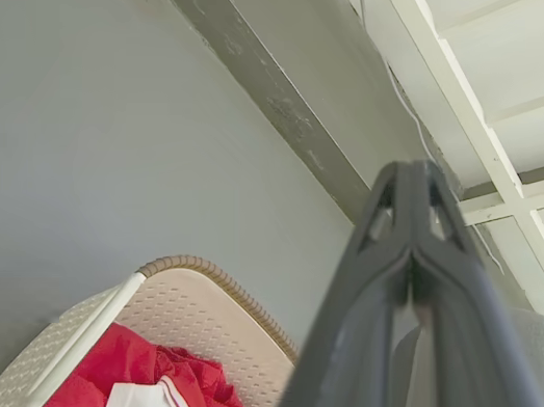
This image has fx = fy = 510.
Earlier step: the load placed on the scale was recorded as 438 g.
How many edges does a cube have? Twelve edges
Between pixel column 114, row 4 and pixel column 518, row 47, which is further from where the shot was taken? pixel column 518, row 47
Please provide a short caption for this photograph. Red fabric in a woven-look basket
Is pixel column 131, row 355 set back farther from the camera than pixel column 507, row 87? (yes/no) no
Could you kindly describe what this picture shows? A tilted view shows a grey gripper in front of a light-coloured, woven-textured basket holding red and white fabric, with a grey wall and a white panelled ceiling behind.
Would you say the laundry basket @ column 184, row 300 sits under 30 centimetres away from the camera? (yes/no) no
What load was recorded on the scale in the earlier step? The recorded load was 438 g.
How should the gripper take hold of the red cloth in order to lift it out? It should pinch a raised fold of the cloth and lift it slowly, clear of the basket's rim.
